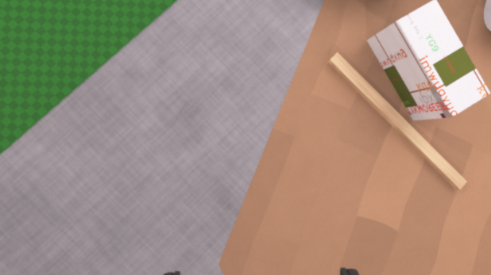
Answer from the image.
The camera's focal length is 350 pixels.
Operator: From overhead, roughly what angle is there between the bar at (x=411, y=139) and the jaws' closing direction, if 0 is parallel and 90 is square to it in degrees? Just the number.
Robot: 46
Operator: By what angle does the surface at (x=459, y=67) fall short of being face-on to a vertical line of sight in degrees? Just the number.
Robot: 0
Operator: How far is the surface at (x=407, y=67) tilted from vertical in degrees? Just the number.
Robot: 0
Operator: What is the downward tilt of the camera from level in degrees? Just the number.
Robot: 86
